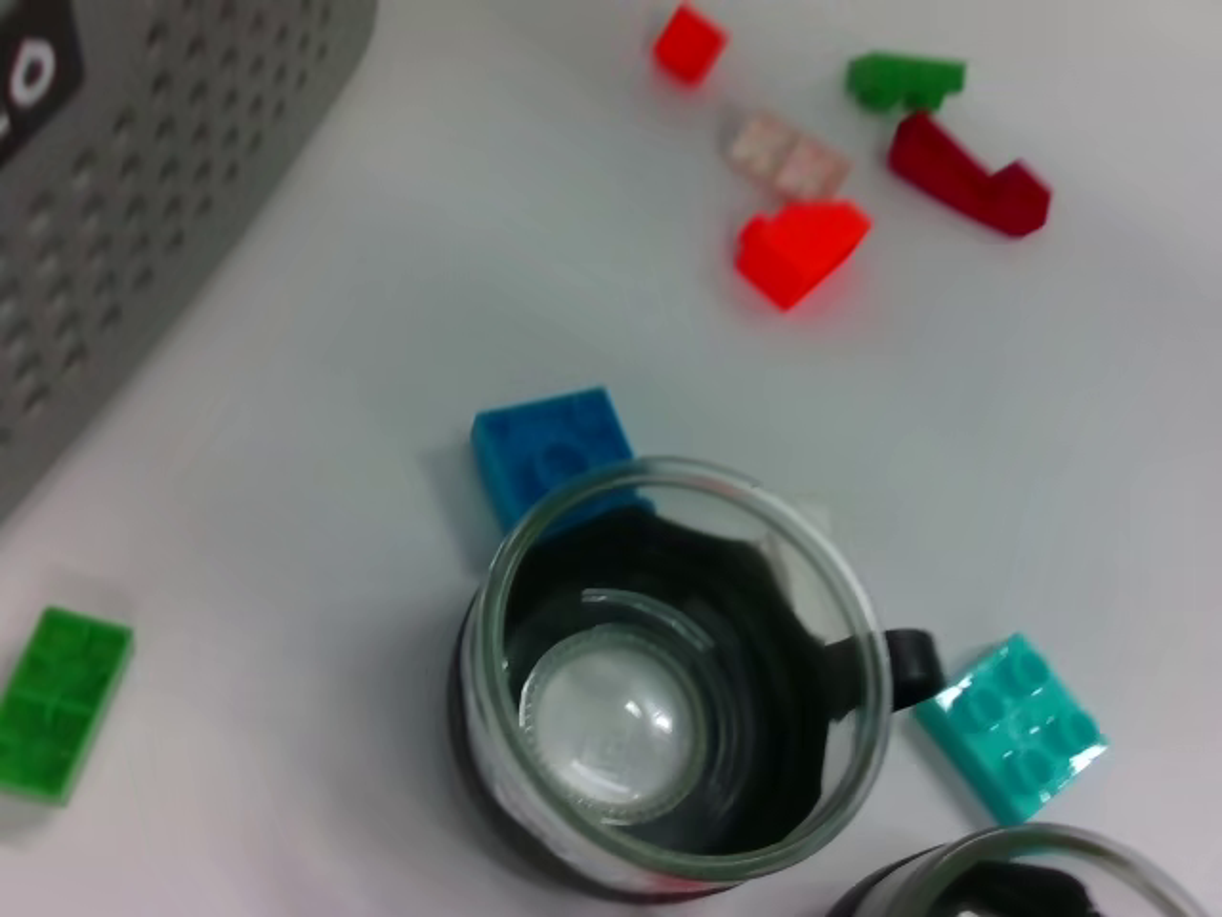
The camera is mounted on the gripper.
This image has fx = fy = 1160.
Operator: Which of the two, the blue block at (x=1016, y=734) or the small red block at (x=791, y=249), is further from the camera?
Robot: The small red block is further.
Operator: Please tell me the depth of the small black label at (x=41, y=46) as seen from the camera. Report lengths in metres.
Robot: About 0.153 m.
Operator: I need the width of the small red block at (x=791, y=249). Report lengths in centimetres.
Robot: About 2.0 cm across.
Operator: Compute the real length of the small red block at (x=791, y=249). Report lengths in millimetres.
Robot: Roughly 33 mm at its longest.
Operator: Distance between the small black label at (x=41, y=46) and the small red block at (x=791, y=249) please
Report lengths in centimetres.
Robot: Around 18.7 cm.
